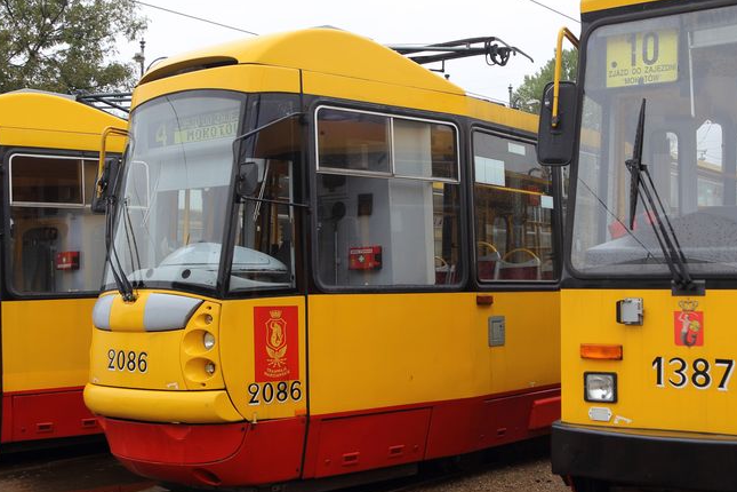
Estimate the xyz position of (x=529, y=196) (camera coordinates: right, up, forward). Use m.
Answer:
(1.52, 0.47, 10.24)

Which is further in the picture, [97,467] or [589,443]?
[97,467]

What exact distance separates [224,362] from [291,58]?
2295 mm

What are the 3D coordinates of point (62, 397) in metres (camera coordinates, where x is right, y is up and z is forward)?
(-2.98, -1.48, 10.76)

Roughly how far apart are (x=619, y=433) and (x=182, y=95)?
442 cm

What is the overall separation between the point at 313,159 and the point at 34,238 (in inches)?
154

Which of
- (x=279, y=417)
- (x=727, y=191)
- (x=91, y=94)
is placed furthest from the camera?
(x=91, y=94)

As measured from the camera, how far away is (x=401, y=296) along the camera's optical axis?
28.2ft

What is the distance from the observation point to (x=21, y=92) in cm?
1088

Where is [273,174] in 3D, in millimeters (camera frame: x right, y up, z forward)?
(-683, 516, 7910)

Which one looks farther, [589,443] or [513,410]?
[513,410]

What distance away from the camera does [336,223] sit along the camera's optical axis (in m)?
8.21

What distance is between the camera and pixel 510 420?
9.60 meters

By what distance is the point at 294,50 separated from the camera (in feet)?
26.6

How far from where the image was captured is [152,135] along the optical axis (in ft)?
27.3

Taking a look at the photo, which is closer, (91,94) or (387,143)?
(387,143)

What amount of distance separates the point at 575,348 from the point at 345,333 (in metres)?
2.91

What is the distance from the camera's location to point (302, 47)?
818 cm

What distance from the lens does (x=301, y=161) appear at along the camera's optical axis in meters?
8.06

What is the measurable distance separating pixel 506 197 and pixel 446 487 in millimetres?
2652

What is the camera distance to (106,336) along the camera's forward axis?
318 inches

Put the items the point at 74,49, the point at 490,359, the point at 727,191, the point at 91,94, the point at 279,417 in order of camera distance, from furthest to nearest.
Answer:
1. the point at 74,49
2. the point at 91,94
3. the point at 490,359
4. the point at 279,417
5. the point at 727,191

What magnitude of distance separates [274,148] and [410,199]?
1.36 m
